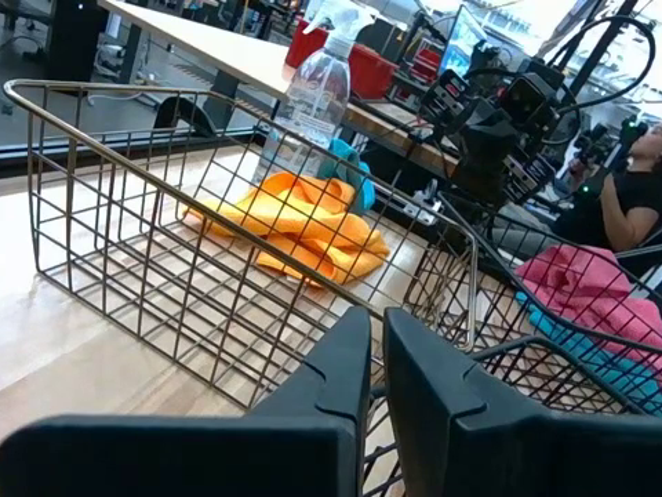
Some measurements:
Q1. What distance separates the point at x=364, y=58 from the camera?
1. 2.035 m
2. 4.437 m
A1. 1

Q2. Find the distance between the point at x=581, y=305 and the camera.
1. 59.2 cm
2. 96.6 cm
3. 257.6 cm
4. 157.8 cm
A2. 1

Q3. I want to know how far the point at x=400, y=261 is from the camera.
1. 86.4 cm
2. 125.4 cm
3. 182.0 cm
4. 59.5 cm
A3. 4

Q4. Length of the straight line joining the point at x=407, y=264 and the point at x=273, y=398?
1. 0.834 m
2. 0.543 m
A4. 2

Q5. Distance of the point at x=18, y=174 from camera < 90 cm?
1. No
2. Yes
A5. 2

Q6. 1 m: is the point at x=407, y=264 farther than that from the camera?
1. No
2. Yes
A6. 1

